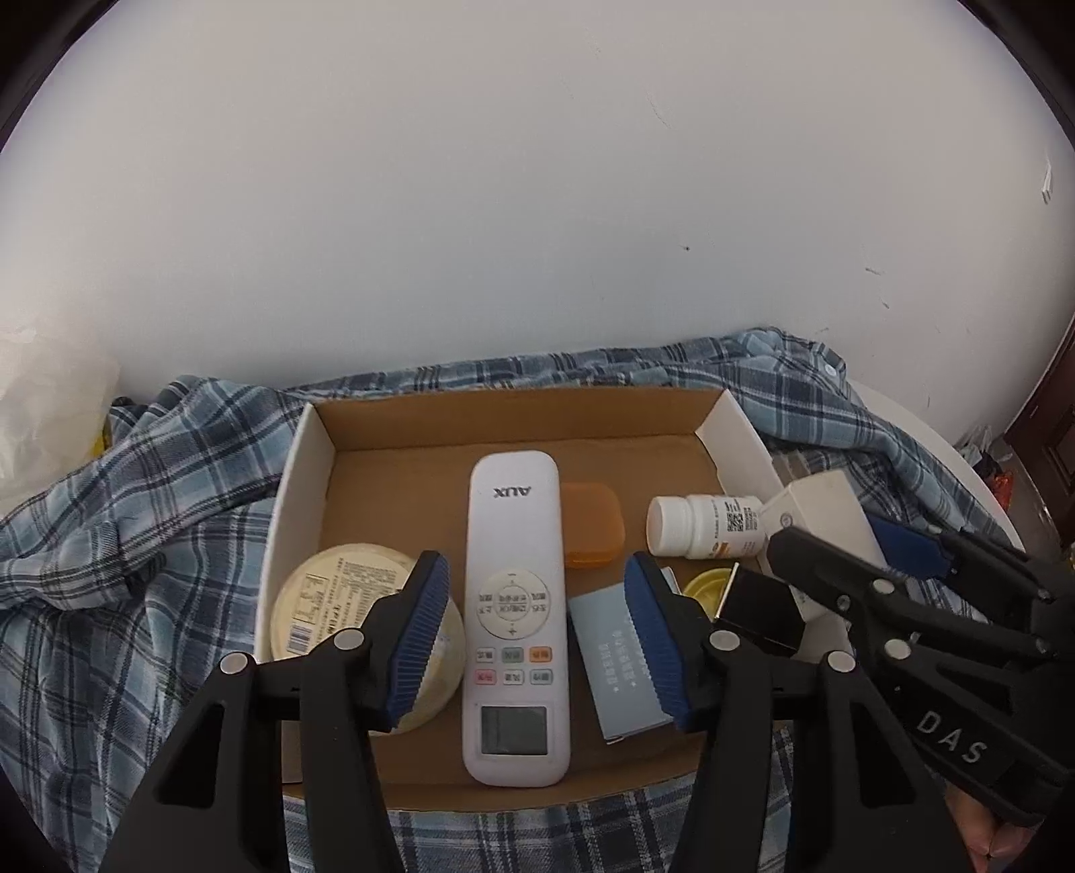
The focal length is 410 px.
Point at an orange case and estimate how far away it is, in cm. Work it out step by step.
Location: (595, 524)
Opposite edges: (591, 482), (596, 569)
Span in the image = √((596 - 591)² + (569 - 482)²) = 87 px
True span ≈ 4.3 cm
Depth = focal length × true span / span in the image = 410 × 4.3 / 87 = 20.3 cm
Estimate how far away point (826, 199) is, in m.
0.229
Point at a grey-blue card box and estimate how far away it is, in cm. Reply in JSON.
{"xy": [615, 665], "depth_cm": 14.3}
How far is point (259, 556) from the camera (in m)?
0.176
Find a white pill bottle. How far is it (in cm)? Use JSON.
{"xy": [706, 526], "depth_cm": 18.0}
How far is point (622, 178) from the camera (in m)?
0.209
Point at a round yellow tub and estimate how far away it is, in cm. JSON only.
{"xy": [336, 598], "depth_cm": 12.3}
